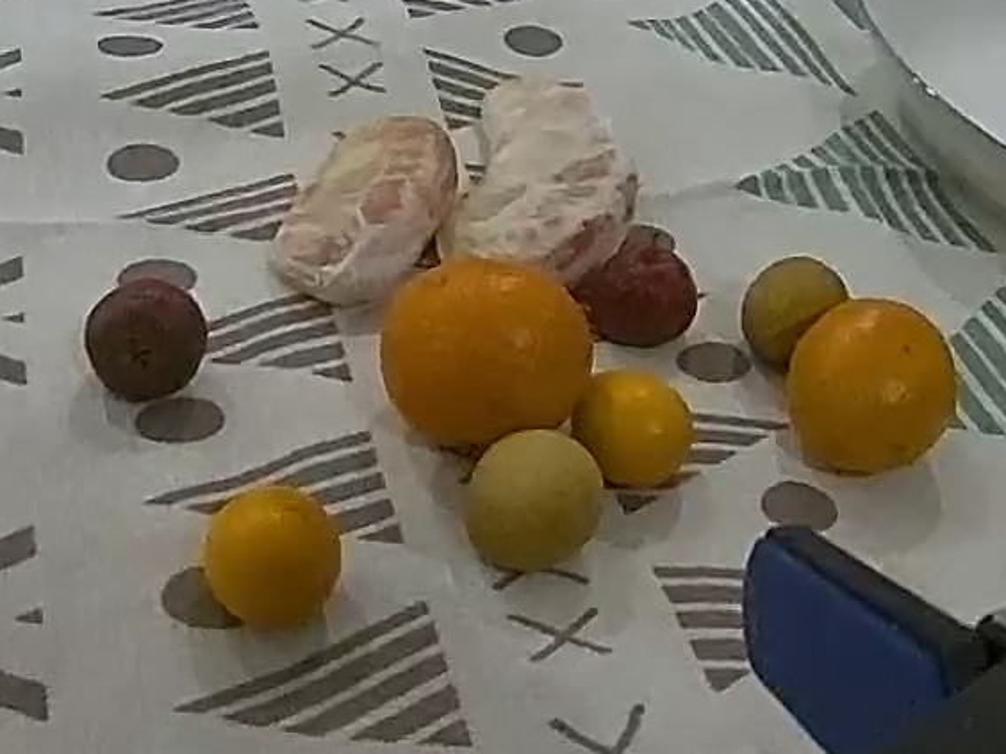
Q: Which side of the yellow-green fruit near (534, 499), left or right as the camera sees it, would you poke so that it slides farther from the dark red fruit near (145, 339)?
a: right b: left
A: b: left
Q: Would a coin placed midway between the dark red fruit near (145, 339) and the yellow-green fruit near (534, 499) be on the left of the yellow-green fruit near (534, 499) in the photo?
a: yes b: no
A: a: yes
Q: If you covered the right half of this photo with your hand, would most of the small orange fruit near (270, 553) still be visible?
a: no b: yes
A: b: yes
